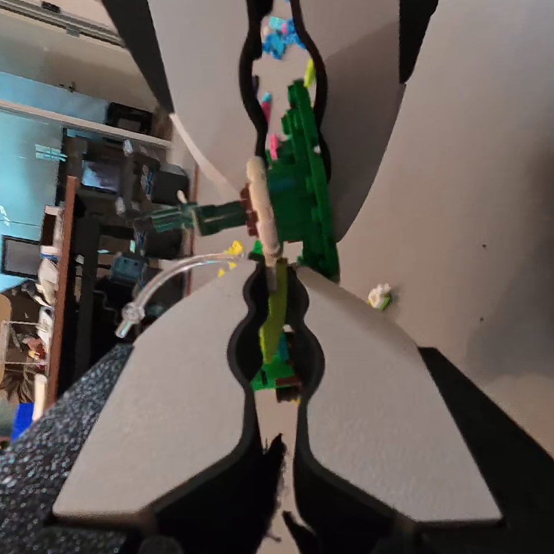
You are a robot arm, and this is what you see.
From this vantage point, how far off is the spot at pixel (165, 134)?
Roughly 182.8in.

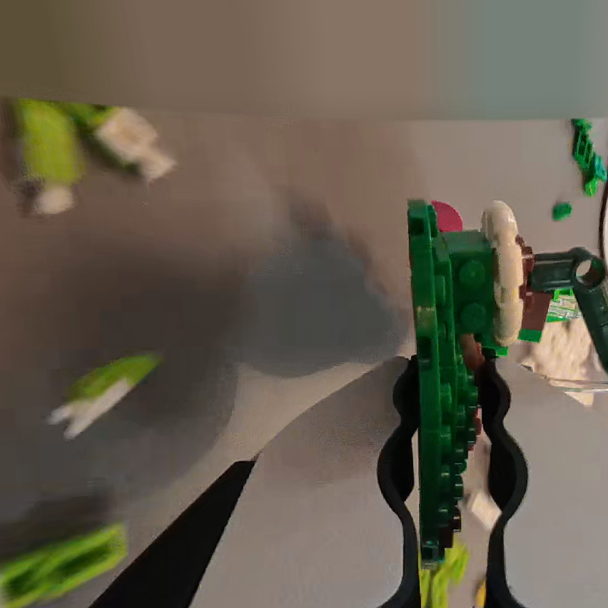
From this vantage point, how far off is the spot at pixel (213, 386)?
Roughly 6.4in.

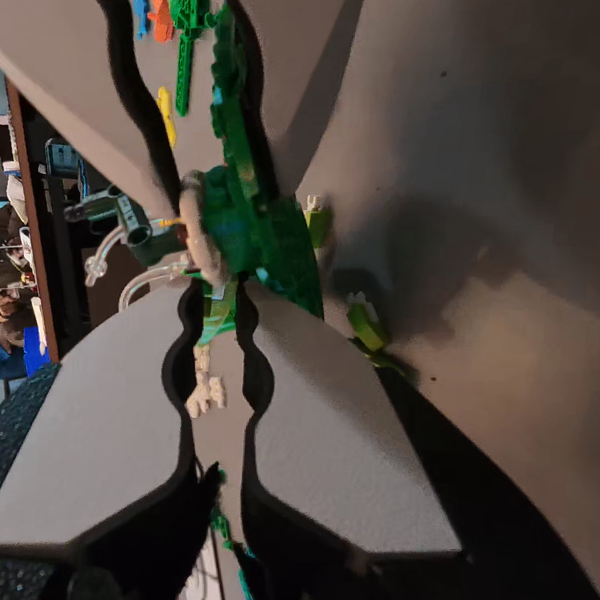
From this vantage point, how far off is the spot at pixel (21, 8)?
Roughly 2.9in.

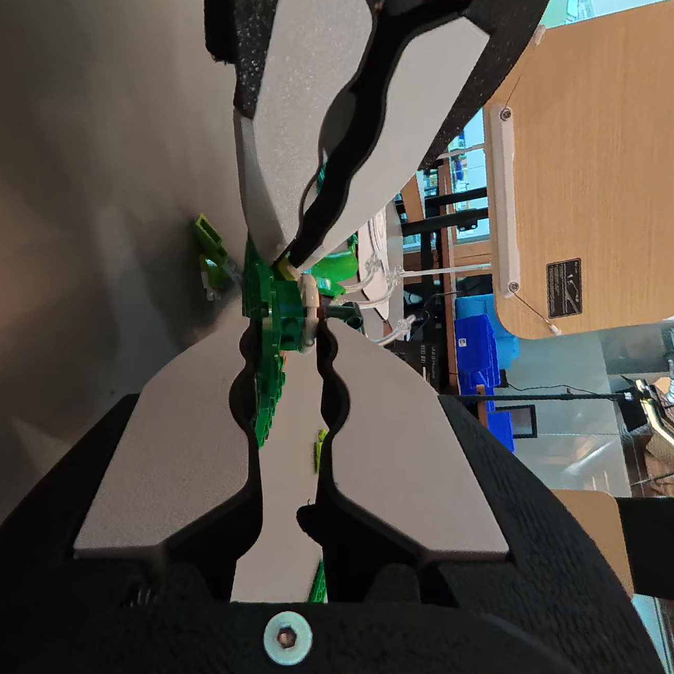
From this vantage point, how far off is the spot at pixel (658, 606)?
Roughly 132.2in.

